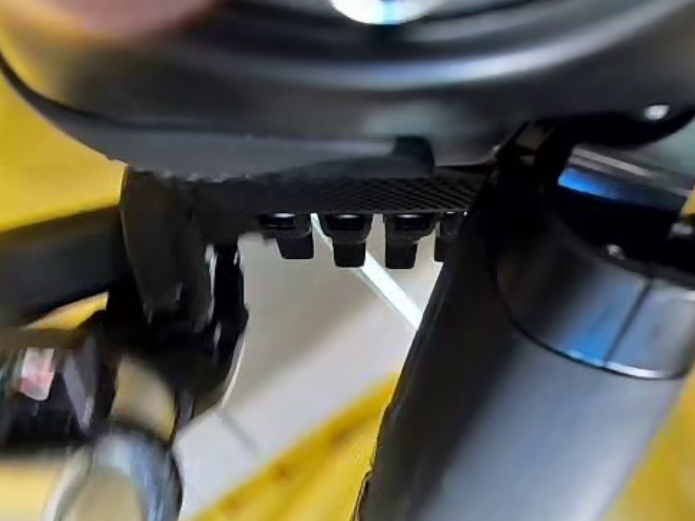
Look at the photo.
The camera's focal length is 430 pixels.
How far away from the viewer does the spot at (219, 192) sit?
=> 10.7 cm.
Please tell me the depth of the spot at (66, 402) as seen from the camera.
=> 11.6 cm.
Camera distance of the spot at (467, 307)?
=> 5.9 cm.
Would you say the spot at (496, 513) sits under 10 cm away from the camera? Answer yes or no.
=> Yes.
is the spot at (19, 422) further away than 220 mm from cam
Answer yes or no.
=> No.
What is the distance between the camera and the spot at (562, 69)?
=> 4.3 cm.
